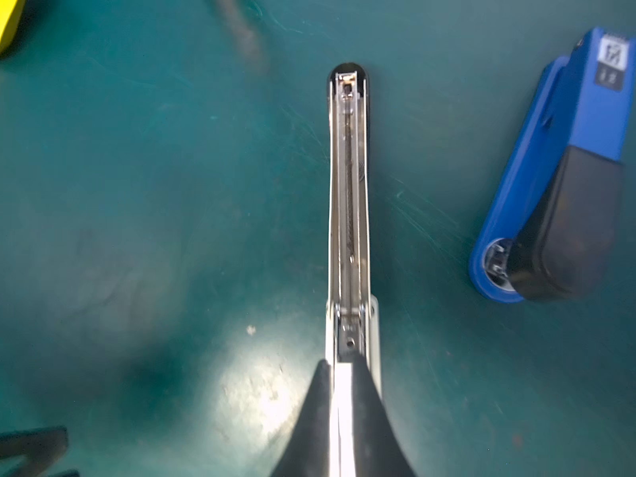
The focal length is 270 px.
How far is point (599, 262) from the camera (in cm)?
10.7
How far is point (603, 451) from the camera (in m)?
0.14
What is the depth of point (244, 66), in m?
0.21
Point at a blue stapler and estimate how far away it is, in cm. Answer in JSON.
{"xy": [547, 235], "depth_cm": 11.3}
